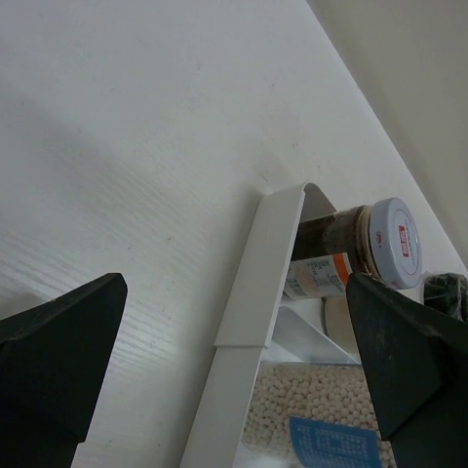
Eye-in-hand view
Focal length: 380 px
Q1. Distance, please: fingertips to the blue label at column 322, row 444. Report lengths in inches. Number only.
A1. 4.4

